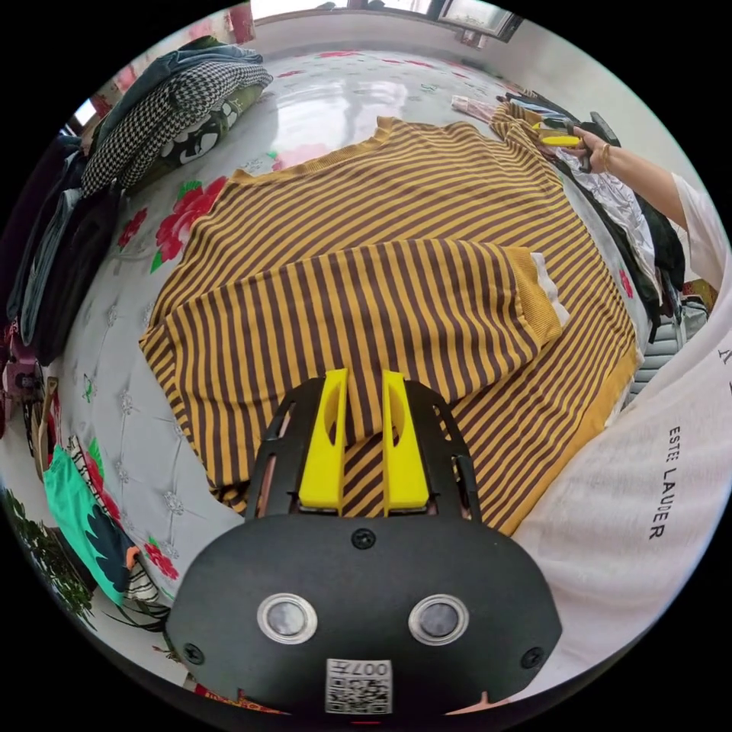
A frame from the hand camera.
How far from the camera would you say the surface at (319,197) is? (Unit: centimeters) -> 19.0 cm.
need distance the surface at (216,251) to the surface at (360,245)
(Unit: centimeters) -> 15.8 cm.
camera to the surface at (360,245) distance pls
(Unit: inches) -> 7.4 in.
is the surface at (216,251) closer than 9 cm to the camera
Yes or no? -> No.
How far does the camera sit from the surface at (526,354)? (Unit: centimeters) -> 17.3 cm.
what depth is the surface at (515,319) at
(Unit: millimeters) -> 184 mm.
